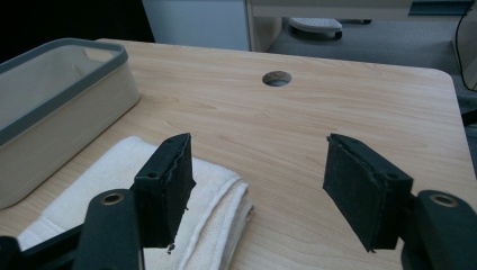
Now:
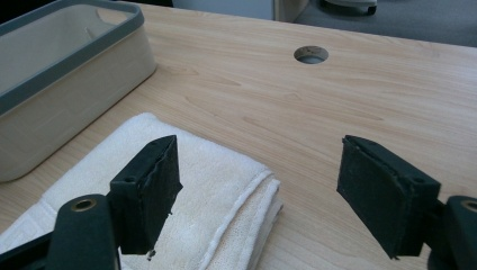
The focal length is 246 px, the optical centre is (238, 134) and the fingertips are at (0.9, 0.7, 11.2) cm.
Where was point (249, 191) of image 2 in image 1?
[221, 193]
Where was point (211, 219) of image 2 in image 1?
[191, 218]
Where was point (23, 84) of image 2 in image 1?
[21, 118]
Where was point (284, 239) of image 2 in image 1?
[256, 235]
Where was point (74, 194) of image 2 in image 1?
[72, 208]
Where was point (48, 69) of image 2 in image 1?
[44, 104]
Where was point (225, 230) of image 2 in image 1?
[203, 226]
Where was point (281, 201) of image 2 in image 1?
[252, 203]
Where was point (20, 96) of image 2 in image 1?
[18, 128]
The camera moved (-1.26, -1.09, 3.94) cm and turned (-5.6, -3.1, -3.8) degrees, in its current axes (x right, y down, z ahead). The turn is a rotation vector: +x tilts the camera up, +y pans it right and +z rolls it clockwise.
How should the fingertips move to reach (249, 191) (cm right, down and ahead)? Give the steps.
In image 1: (221, 193)
Lens distortion: small
Without the rotation = (221, 193) rotated by (5.6, 3.1, 3.8) degrees = (232, 167)
Parallax in y = 167 - 191 = -24 px
Pixels from centre = 167 - 134 = 33 px
Depth = (focal length · move down - pixels from centre · move ahead) / parallax = (246 · (-1.09) - 33 · 3.94) / (-24) = (-268.14 - 130.02) / (-24) = -398.16 / (-24) = 16.6 cm
Right of the camera = (x - centre x) · depth / focal length = (249 - 238) · 16.6 / 246 = 0.7 cm
Down from the camera = (y - centre y) · depth / focal length = (191 - 134) · 16.6 / 246 = 3.8 cm
Offset = (right, down, depth) - fingertips = (0.7, 3.8, 16.6) - (0.9, 0.7, 11.2) = (-0.2, 3.1, 5.4) cm
If I closed now, would that point be between the fingertips? no
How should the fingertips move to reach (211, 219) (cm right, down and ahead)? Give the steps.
In image 1: (191, 218)
Lens distortion: small
Without the rotation = (191, 218) rotated by (5.6, 3.1, 3.8) degrees = (201, 189)
Parallax in y = 189 - 219 = -30 px
Pixels from centre = 189 - 134 = 55 px
Depth = (focal length · move down - pixels from centre · move ahead) / parallax = (246 · (-1.09) - 55 · 3.94) / (-30) = (-268.14 - 216.7) / (-30) = -484.84 / (-30) = 16.2 cm
Right of the camera = (x - centre x) · depth / focal length = (211 - 238) · 16.2 / 246 = -1.8 cm
Down from the camera = (y - centre y) · depth / focal length = (219 - 134) · 16.2 / 246 = 5.6 cm
Offset = (right, down, depth) - fingertips = (-1.8, 5.6, 16.2) - (0.9, 0.7, 11.2) = (-2.7, 4.9, 5.0) cm
If I closed now, would that point be between the fingertips? no
